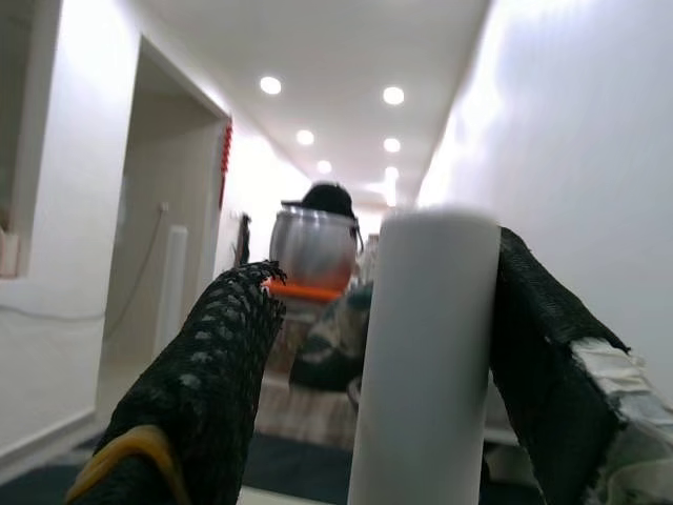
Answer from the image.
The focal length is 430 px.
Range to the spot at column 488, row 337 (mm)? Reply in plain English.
The image puts the spot at column 488, row 337 at a depth of 84 millimetres.
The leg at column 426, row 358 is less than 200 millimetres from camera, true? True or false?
True
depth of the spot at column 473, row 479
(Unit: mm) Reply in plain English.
Along the camera's viewing axis, the spot at column 473, row 479 is 87 millimetres out.
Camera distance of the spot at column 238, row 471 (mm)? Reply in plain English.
From the viewpoint of this photo, the spot at column 238, row 471 is 67 millimetres away.
